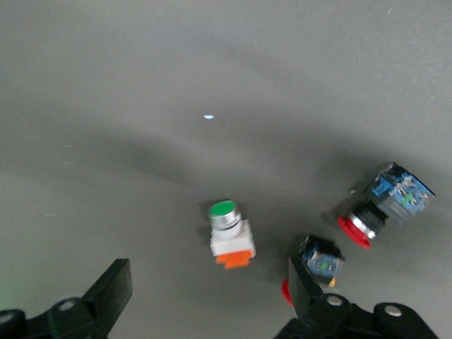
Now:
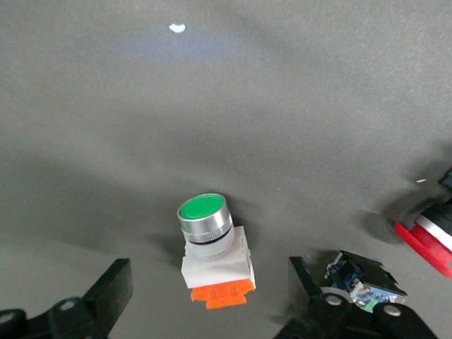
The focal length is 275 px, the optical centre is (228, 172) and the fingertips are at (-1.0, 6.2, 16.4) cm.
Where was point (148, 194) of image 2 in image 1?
[190, 202]
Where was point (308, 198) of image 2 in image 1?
[285, 203]
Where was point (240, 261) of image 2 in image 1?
[245, 240]
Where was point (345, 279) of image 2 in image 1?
[309, 250]
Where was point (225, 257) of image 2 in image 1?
[236, 237]
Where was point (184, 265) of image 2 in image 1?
[211, 243]
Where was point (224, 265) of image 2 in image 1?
[236, 242]
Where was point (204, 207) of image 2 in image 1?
[223, 209]
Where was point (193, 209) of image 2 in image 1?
[217, 211]
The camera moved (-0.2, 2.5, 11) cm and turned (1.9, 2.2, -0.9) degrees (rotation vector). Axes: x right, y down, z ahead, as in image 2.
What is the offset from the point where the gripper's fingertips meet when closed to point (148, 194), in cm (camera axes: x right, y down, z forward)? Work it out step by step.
In image 1: (190, 202)
Lens distortion: small
Corrected for the turn = (190, 202) rotated by (-1.9, -2.2, 0.9) degrees = (178, 211)
Disparity in x = 178 - 148 = 30 px
Pixels from centre = 178 - 228 = -50 px
Depth = (focal length * move right - pixels from centre * move ahead) / disparity = (275 * (-0.2) - (-50) * 11) / 30 = (-55 - (-550)) / 30 = 495 / 30 = 16.5 cm
Right of the camera = (x - centre x) * depth / focal length = (148 - 228) * 16.5 / 275 = -4.8 cm
Down from the camera = (y - centre y) * depth / focal length = (194 - 172) * 16.5 / 275 = 1.3 cm
From the fingertips = (right, down, depth) - fingertips = (-4.8, 1.3, 16.5) - (-1.0, 6.2, 16.4) = (-3.8, -4.9, 0.1) cm
Would the fingertips close on that exact spot? no
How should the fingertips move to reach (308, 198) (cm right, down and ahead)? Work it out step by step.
In image 1: (285, 203)
Lens distortion: small
Corrected for the turn = (285, 203) rotated by (-1.9, -2.2, 0.9) degrees = (274, 213)
Disparity in x = 274 - 308 = -34 px
Pixels from centre = 274 - 228 = 46 px
Depth = (focal length * move right - pixels from centre * move ahead) / disparity = (275 * (-0.2) - 46 * 11) / (-34) = (-55 - 506) / (-34) = -561 / (-34) = 16.5 cm
Right of the camera = (x - centre x) * depth / focal length = (308 - 228) * 16.5 / 275 = 4.8 cm
Down from the camera = (y - centre y) * depth / focal length = (198 - 172) * 16.5 / 275 = 1.6 cm
From the fingertips = (right, down, depth) - fingertips = (4.8, 1.6, 16.5) - (-1.0, 6.2, 16.4) = (5.8, -4.6, 0.1) cm
Would the fingertips close on that exact spot? no
